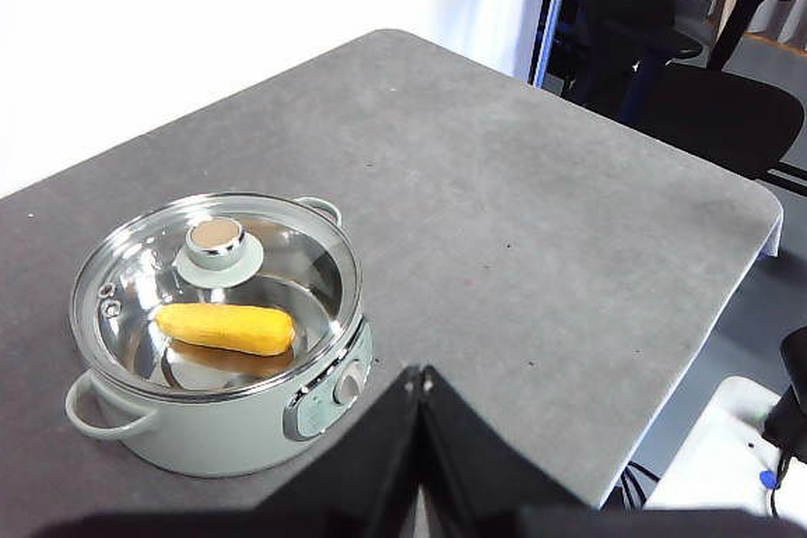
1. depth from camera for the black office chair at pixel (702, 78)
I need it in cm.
185.1 centimetres
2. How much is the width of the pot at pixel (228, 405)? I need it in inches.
9.5 inches
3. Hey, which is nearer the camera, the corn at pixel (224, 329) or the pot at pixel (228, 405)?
The pot
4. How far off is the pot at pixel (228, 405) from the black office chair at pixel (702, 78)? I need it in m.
1.796 metres
